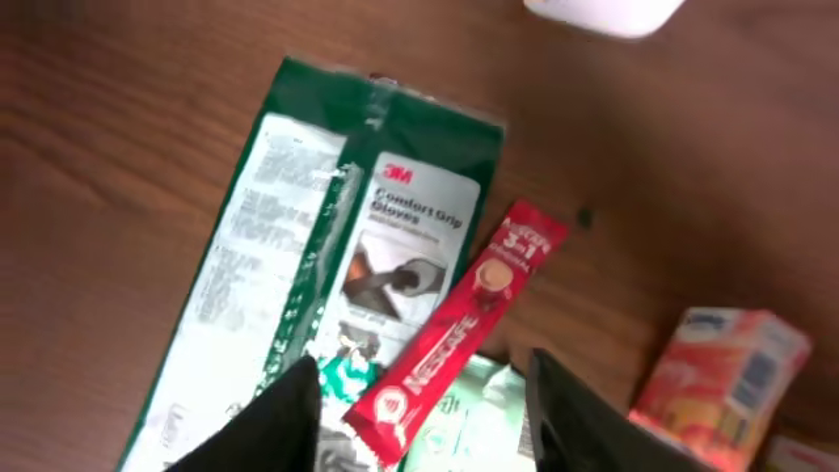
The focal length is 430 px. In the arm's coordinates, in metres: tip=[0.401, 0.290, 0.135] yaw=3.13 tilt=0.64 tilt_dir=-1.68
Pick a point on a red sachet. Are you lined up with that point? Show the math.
Red sachet: pixel (386, 417)
Where the gripper would land if it went straight down: (399, 353)
Offset right in the image ~ -0.007 m
Offset up in the image ~ -0.029 m
Image right, in the arm's axes = (cos(yaw), sin(yaw)) = (cos(3.13), sin(3.13)) = (-1.000, 0.012)
Image up, in the arm's axes = (-sin(yaw), cos(yaw)) = (-0.012, -1.000)
Move = offset right * image right + offset up * image up = -0.007 * (-1.000, 0.012) + (-0.029) * (-0.012, -1.000) = (0.007, 0.029) m
New position = tip + move = (0.401, 0.290) + (0.007, 0.029) = (0.408, 0.319) m
Distance to move = sqrt(0.007**2 + 0.029**2) = 0.030 m
Lined up (within 0.02 m)? 0.030 >= 0.02, so no
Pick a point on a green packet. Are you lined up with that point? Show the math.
Green packet: pixel (333, 261)
Where the gripper would land if it went straight down: (399, 353)
Offset right in the image ~ -0.035 m
Offset up in the image ~ 0.046 m
Image right, in the arm's axes = (cos(yaw), sin(yaw)) = (cos(3.13), sin(3.13)) = (-1.000, 0.012)
Image up, in the arm's axes = (-sin(yaw), cos(yaw)) = (-0.012, -1.000)
Move = offset right * image right + offset up * image up = -0.035 * (-1.000, 0.012) + 0.046 * (-0.012, -1.000) = (0.034, -0.046) m
New position = tip + move = (0.401, 0.290) + (0.034, -0.046) = (0.435, 0.244) m
Distance to move = sqrt(0.034**2 + (-0.046)**2) = 0.057 m
Lined up (within 0.02 m)? 0.057 >= 0.02, so no
